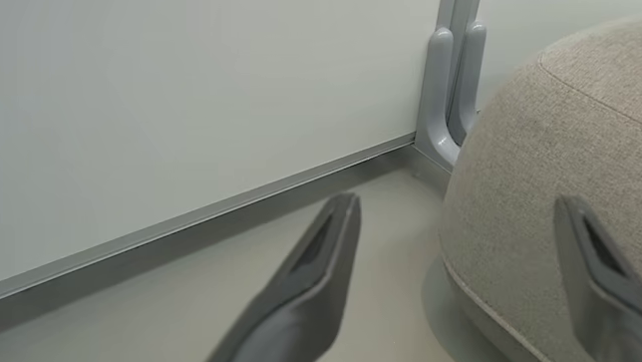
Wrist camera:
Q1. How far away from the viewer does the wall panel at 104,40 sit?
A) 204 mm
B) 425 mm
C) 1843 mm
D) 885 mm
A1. B

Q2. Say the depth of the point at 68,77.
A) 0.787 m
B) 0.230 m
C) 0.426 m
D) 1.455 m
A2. C

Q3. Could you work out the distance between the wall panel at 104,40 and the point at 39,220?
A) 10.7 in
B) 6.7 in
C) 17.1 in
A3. B

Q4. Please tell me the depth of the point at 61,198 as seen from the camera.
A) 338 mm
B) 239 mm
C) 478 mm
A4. C

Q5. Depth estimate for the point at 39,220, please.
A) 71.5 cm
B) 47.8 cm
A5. B

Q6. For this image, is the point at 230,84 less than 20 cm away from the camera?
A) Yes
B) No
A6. B

